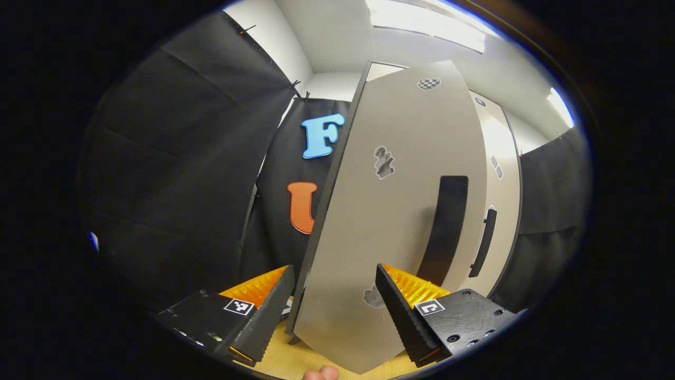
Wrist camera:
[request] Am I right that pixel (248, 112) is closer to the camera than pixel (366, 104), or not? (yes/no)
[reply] no
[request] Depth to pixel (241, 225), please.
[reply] 30.0 inches
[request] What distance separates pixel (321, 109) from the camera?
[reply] 39.0 inches
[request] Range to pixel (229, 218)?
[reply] 26.8 inches
